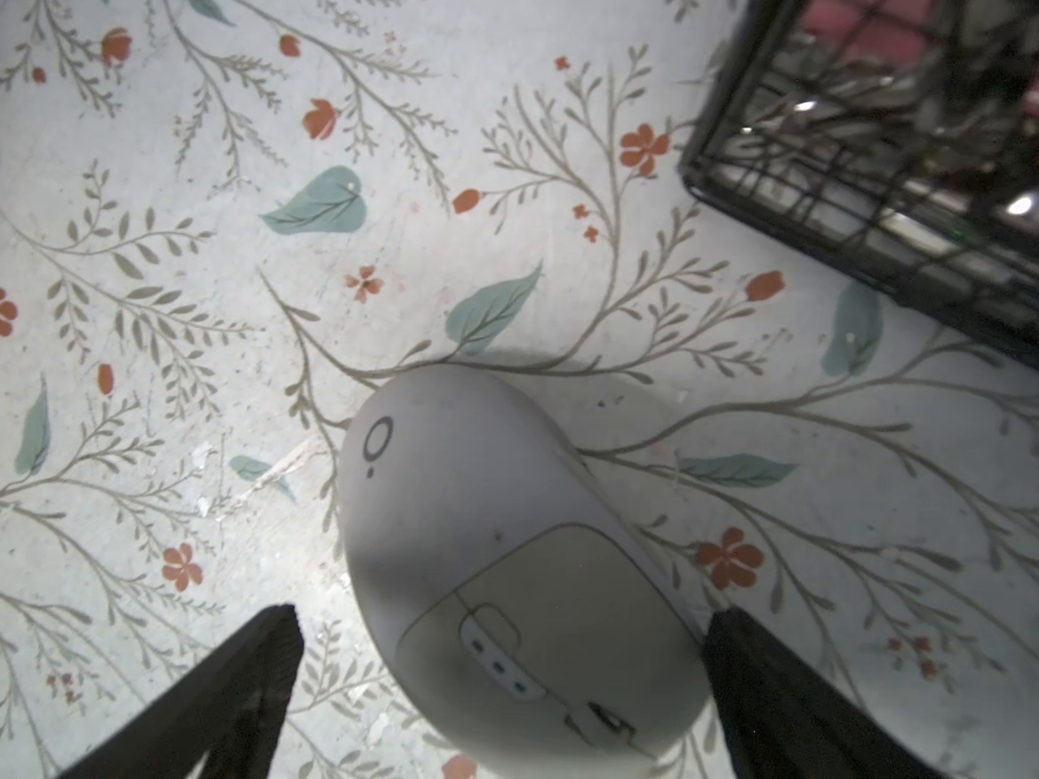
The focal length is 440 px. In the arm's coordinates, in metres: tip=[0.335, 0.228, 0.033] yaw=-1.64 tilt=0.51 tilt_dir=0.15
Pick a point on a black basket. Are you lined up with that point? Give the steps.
Black basket: at (899, 125)
Where the gripper would land: (521, 579)
Error right in the picture ≈ 0.080 m
Error up in the picture ≈ 0.100 m
Picture right, in the arm's axes = (cos(yaw), sin(yaw)) = (cos(-1.64), sin(-1.64)) = (-0.069, -0.998)
Picture up, in the arm's axes = (-sin(yaw), cos(yaw)) = (0.998, -0.069)
Move = error right × picture right + error up × picture up = 0.080 × (-0.069, -0.998) + 0.100 × (0.998, -0.069) = (0.094, -0.087) m
Goal = tip + move = (0.335, 0.228) + (0.094, -0.087) = (0.429, 0.141) m
Length of the move = √(0.094² + (-0.087)²) = 0.128 m
Lined up (within 0.02 m)? 0.128 ≥ 0.02, so no
